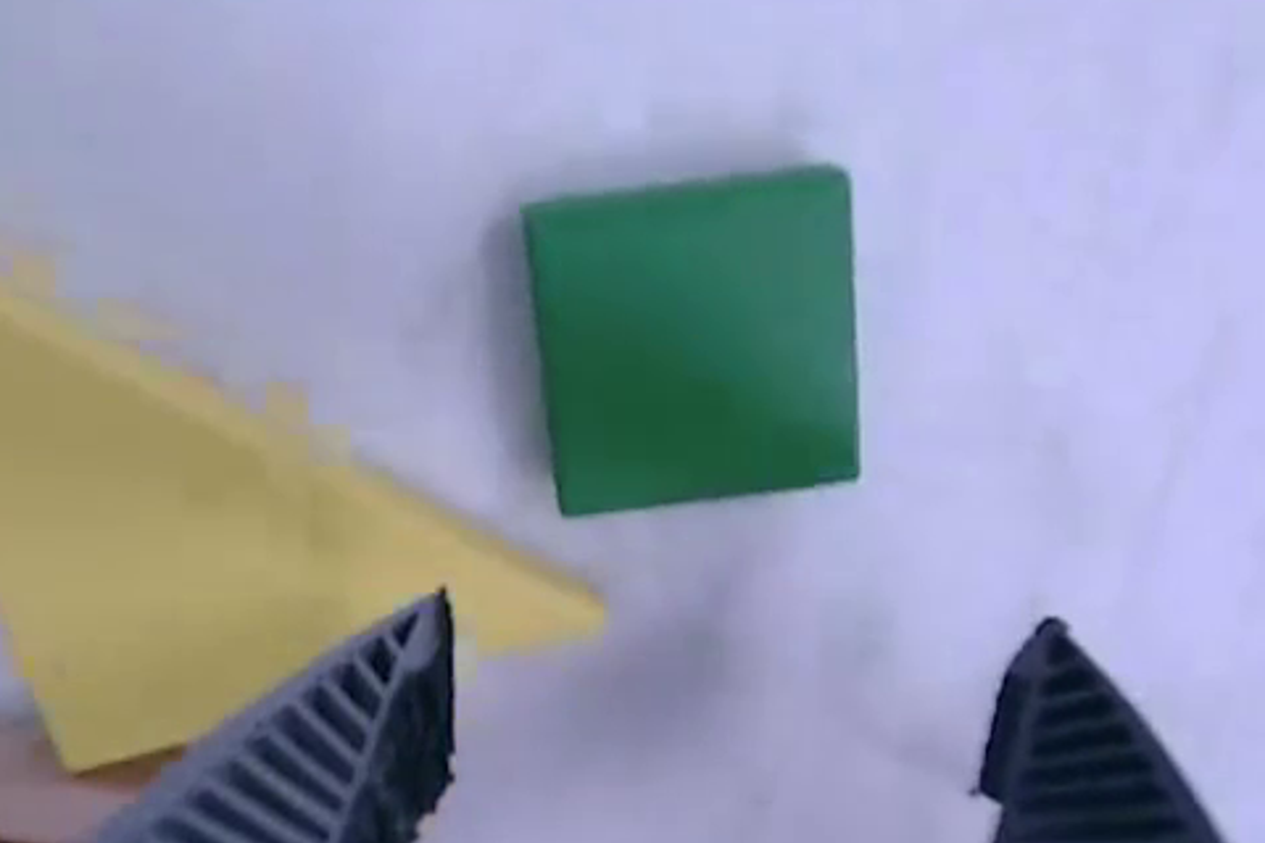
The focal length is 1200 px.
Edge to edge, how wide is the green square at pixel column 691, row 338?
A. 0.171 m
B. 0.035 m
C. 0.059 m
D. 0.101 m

B

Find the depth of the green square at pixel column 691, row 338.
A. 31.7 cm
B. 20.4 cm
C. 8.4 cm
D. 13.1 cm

D

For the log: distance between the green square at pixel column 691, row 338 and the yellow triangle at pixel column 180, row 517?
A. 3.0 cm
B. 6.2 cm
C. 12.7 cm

B

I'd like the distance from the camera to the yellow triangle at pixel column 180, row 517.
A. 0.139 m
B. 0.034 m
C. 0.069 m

A

